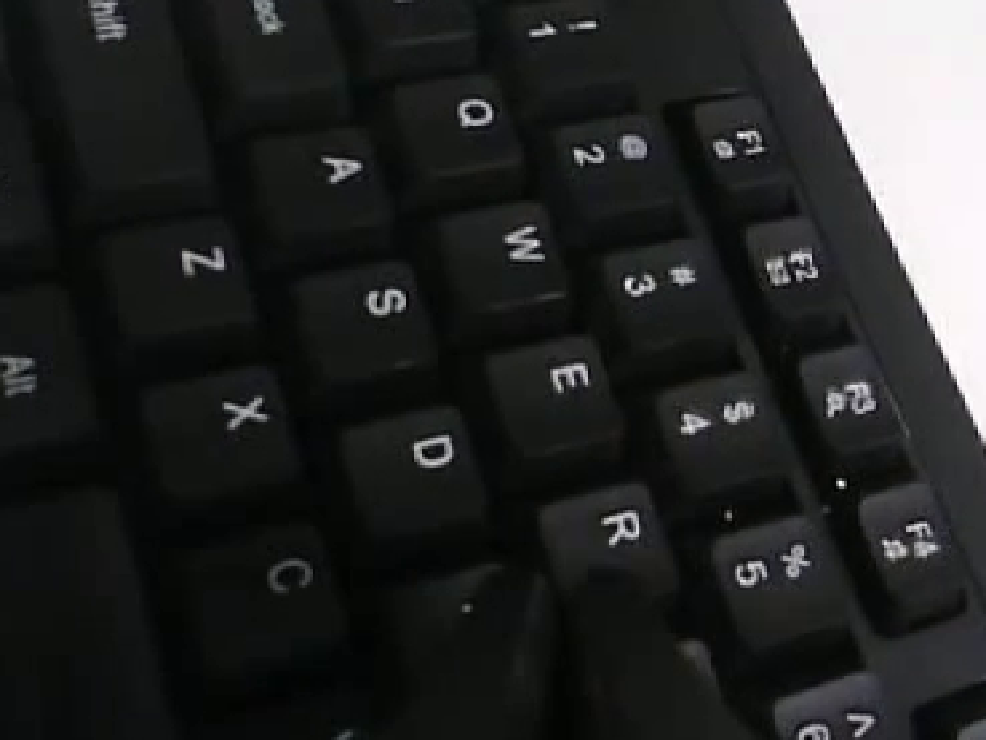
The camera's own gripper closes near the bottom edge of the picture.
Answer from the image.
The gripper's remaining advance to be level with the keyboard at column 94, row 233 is 0.04 m.
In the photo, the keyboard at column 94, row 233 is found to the left of the gripper.
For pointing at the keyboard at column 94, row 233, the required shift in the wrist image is up.
